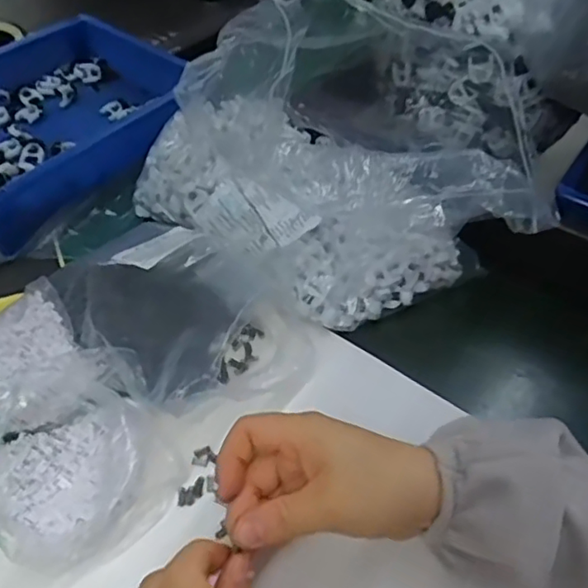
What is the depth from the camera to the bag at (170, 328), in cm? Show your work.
Opposite edges: (90, 253), (284, 404)
Real span across the line of sight ≈ 18.5 cm
Span in the image = √((284 − 90)² + (404 − 253)²) = 246 px
Focal length ≈ 590 px
Depth = focal length × real span ÷ span in the image = 590 × 18.5 ÷ 246 = 44.4 cm
